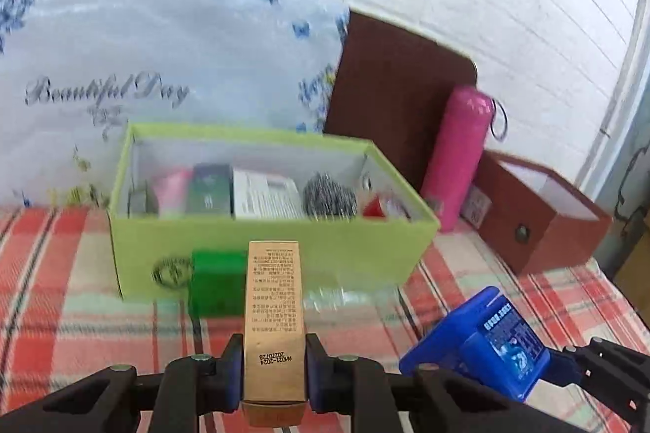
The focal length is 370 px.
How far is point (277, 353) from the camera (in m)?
0.129
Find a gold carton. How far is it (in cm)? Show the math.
Pixel: (274, 309)
Edges: (243, 334), (305, 334)
Apparent size = 305 − 243 = 62 px
True size ≈ 2.3 cm
Distance from the camera = focal length × true size / apparent size = 370 × 2.3 / 62 = 13.7 cm
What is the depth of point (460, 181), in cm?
42.9
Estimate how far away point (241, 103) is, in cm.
36.0
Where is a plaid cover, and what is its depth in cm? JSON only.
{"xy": [8, 304], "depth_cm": 24.8}
